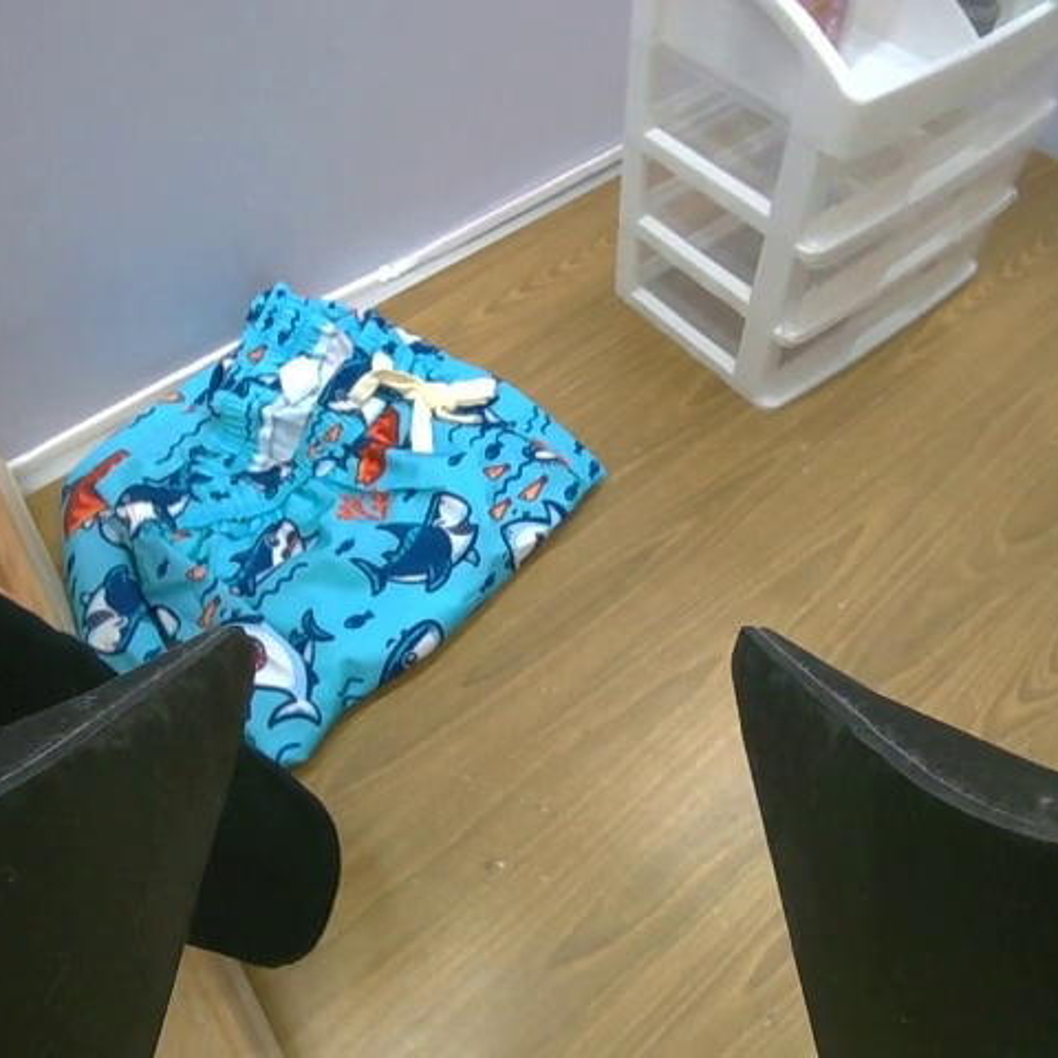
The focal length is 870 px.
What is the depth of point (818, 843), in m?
0.109
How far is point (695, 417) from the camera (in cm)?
60.7
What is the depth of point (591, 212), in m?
0.734
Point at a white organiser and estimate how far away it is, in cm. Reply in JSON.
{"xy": [816, 188], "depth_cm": 46.3}
